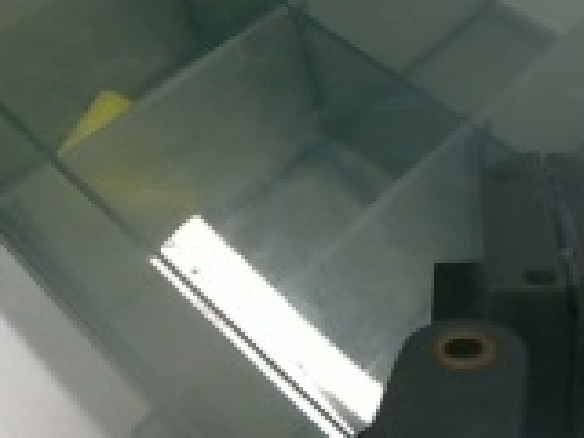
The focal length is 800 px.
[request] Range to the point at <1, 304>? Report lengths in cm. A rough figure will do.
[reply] approximately 18 cm
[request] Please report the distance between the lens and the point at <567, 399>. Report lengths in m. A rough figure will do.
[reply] approximately 0.07 m
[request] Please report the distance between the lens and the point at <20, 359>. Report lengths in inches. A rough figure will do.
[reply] approximately 7 in
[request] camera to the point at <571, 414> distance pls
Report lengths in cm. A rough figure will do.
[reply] approximately 7 cm
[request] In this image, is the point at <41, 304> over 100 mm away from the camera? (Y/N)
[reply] Y
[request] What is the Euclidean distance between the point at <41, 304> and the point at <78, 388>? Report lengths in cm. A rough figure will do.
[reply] approximately 2 cm
